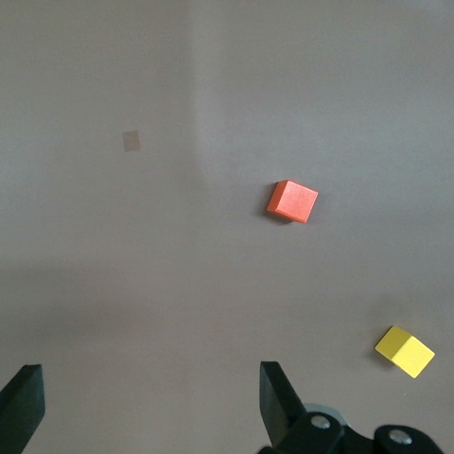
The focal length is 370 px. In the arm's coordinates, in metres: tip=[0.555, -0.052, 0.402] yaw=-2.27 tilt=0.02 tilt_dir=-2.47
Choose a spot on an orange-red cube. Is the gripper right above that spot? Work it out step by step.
Orange-red cube: pixel (292, 200)
Where the gripper would land: (165, 247)
Error right in the picture ≈ 0.186 m
Error up in the picture ≈ 0.068 m
Picture right, in the arm's axes = (cos(yaw), sin(yaw)) = (cos(-2.27), sin(-2.27)) = (-0.644, -0.765)
Picture up, in the arm's axes = (-sin(yaw), cos(yaw)) = (0.765, -0.644)
Move = error right × picture right + error up × picture up = 0.186 × (-0.644, -0.765) + 0.068 × (0.765, -0.644) = (-0.068, -0.186) m
Goal = tip + move = (0.555, -0.052) + (-0.068, -0.186) = (0.487, -0.238) m
Distance to move = √((-0.068)² + (-0.186)²) = 0.198 m
Lined up (within 0.02 m)? 0.198 ≥ 0.02, so no
